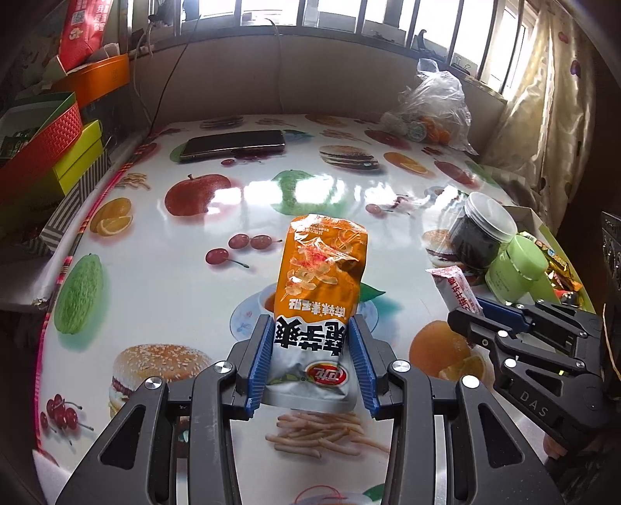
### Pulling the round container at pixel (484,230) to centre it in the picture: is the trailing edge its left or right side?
Right

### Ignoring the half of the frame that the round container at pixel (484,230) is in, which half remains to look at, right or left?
Left

